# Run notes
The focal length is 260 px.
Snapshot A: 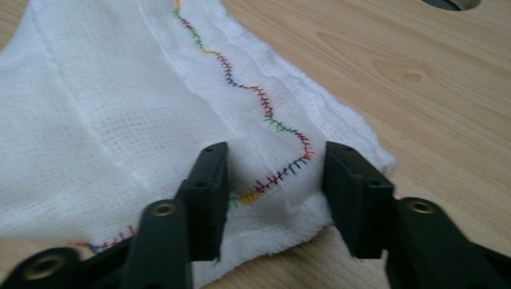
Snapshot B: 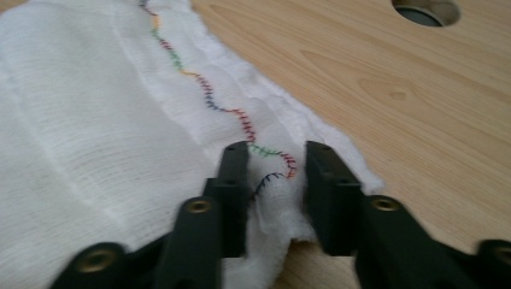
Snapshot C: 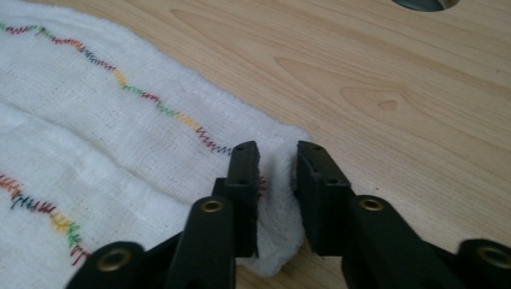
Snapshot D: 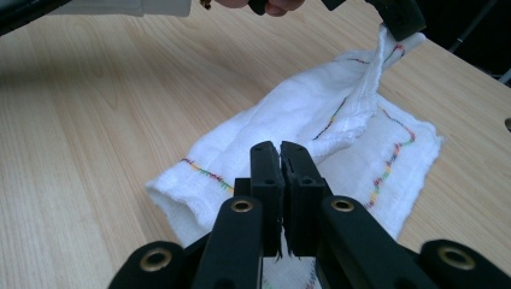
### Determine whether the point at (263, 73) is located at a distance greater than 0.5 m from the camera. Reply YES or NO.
NO

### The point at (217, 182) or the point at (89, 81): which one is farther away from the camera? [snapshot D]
The point at (89, 81)

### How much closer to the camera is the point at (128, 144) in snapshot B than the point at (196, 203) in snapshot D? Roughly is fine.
0.08 m

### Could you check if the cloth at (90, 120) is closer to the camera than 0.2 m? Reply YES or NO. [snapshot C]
YES

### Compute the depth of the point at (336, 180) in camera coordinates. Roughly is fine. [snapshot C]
0.07 m

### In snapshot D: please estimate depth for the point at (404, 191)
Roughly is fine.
0.22 m

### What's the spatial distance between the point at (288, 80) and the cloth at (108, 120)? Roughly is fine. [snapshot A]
0.08 m

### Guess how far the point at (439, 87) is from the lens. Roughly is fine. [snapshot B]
0.15 m

